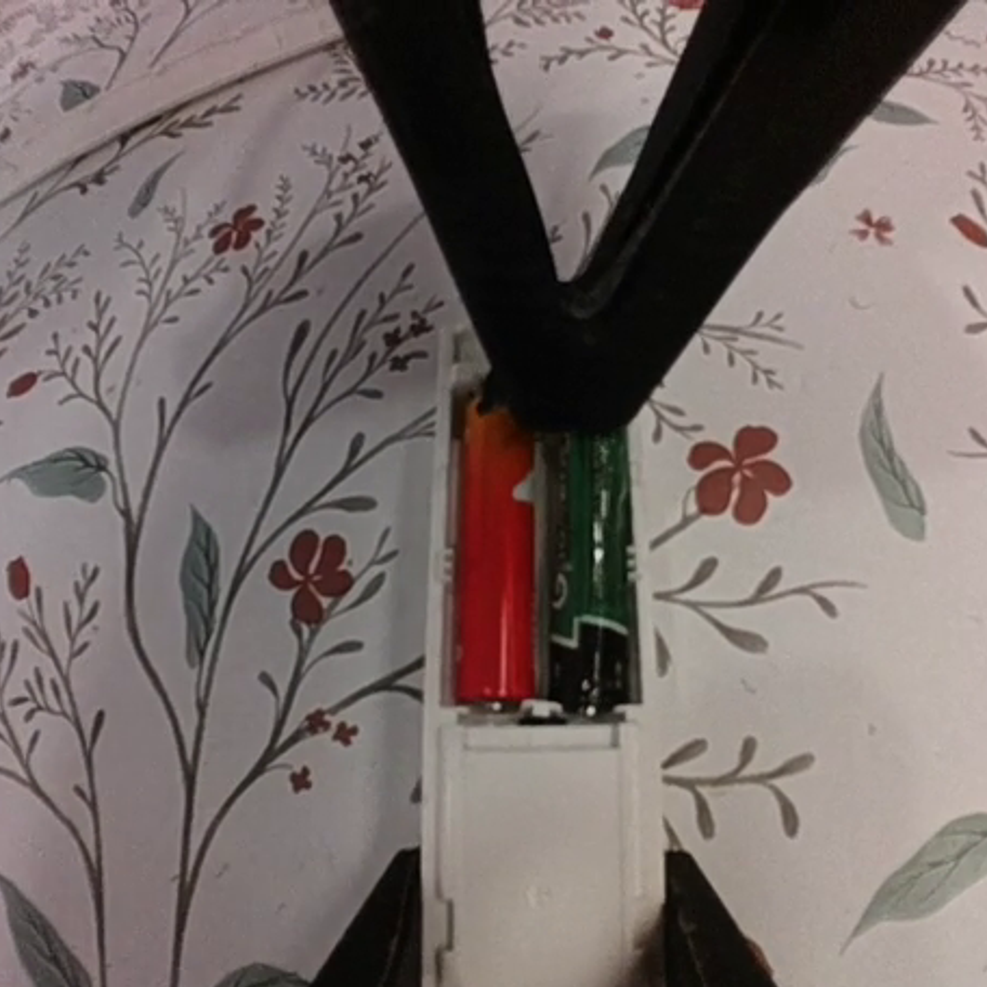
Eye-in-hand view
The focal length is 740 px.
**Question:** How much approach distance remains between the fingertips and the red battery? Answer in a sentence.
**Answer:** The red battery is 1.8cm ahead.

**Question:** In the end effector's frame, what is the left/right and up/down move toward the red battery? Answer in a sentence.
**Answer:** I'd say 0.6cm left and 4.1cm up.

